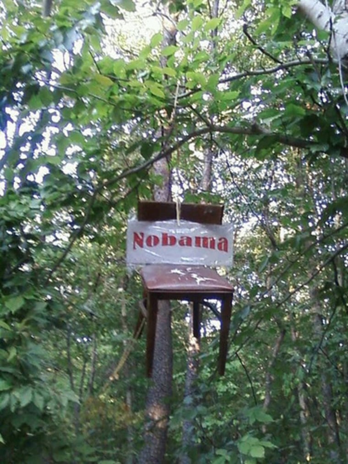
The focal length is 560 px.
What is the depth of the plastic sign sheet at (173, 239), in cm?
197.0
